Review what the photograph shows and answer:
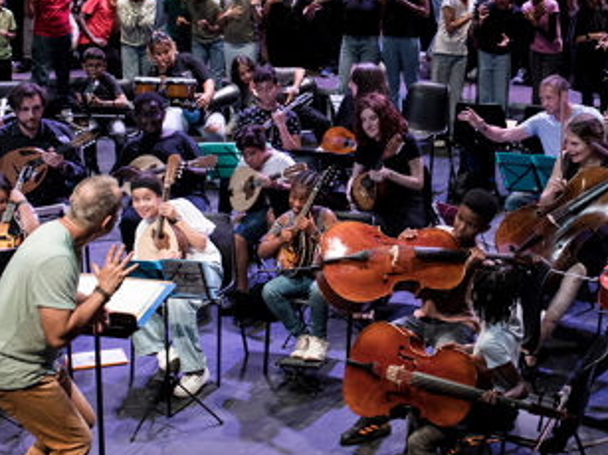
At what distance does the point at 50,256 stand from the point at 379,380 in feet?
4.67

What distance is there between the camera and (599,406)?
6.35 m

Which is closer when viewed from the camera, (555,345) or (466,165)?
(555,345)

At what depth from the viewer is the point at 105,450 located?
6.19m

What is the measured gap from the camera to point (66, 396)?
5.06 metres

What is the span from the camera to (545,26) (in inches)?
435

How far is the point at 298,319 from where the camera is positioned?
285 inches

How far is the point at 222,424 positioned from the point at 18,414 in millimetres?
1646

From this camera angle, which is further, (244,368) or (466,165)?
(466,165)

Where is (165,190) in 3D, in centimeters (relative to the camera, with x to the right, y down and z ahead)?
(-81, -22, 728)

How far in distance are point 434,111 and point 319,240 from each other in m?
3.81

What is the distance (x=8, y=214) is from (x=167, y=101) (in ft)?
12.8

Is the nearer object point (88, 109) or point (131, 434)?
point (131, 434)

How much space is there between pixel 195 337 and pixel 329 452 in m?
1.25

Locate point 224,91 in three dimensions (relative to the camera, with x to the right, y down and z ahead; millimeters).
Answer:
(-701, -1225, 10899)

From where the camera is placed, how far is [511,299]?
508 cm

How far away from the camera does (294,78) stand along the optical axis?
11.6m

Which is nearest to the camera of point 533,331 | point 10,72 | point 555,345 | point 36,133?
point 533,331

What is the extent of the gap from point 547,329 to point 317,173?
178 centimetres

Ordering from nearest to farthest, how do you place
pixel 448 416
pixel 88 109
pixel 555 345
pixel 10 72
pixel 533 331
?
pixel 448 416 < pixel 533 331 < pixel 555 345 < pixel 88 109 < pixel 10 72

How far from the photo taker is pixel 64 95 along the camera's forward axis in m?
13.1

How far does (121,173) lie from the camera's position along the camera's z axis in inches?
335

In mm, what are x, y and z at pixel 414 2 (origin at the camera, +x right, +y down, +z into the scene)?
(1057, -2152, 11310)
